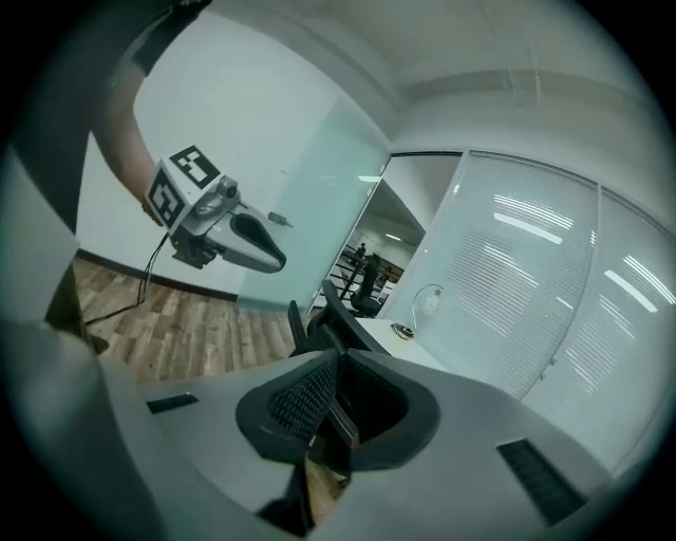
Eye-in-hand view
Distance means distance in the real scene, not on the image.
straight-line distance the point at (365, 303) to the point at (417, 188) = 203.4cm
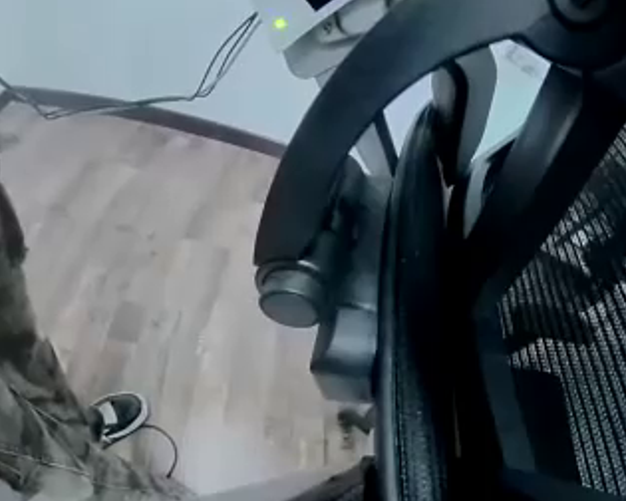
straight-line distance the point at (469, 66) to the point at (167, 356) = 103.2cm
